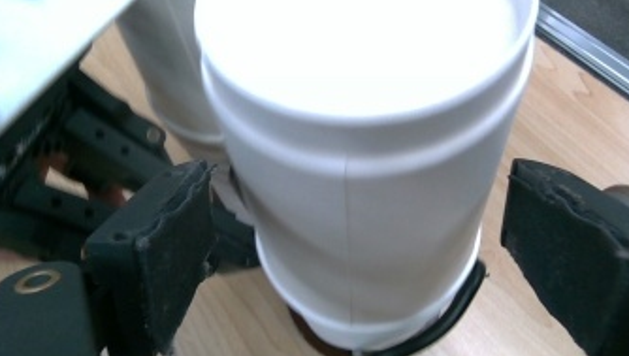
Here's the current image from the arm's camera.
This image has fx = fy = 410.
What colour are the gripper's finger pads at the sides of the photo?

The gripper's finger pads are black.

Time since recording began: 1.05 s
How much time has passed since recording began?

1.05 s

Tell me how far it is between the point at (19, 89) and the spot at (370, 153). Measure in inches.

2.9 inches

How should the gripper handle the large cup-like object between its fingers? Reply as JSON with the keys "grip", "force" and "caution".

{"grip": "close the fingers evenly on opposite sides", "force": "gentle", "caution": "avoid squeezing hard enough to dent the walls"}

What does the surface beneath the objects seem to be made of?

It seems to be made of wood or a wood-look laminate.

